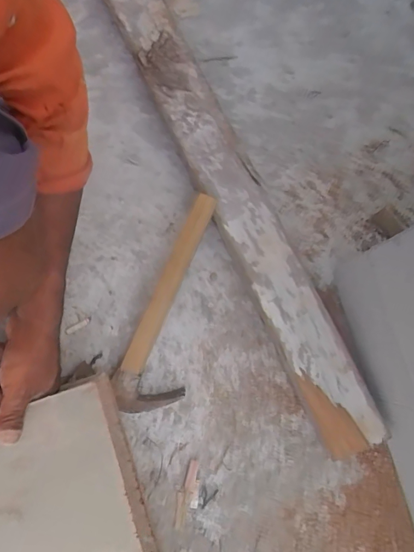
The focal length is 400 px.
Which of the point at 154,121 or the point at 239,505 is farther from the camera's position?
the point at 154,121

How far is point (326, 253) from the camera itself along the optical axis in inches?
20.20

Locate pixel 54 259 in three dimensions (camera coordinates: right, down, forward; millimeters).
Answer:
(-138, -15, 349)

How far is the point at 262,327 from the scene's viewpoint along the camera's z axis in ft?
1.620

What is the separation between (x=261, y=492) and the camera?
0.459 metres

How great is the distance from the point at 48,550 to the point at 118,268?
11.71 inches

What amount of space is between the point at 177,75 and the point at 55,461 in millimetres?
460

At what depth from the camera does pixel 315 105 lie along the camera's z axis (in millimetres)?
553

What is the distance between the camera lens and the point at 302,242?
0.514 metres

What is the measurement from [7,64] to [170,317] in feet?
1.123

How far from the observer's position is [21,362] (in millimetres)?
358

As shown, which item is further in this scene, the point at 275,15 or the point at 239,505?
the point at 275,15

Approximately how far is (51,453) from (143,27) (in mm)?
506

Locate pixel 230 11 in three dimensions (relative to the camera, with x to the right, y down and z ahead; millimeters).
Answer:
(32, -377, 564)

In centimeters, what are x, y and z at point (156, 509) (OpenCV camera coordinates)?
(-5.9, 26.7, 45.1)

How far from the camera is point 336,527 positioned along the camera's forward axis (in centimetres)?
45.5

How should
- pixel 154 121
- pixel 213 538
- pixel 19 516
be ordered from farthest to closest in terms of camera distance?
pixel 154 121, pixel 213 538, pixel 19 516

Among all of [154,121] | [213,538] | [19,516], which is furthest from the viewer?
[154,121]

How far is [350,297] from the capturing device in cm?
45.8

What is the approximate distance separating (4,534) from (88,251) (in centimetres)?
30.5

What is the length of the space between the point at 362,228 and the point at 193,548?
0.432 meters

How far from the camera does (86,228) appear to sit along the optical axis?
1.649ft

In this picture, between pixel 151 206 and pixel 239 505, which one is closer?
pixel 239 505
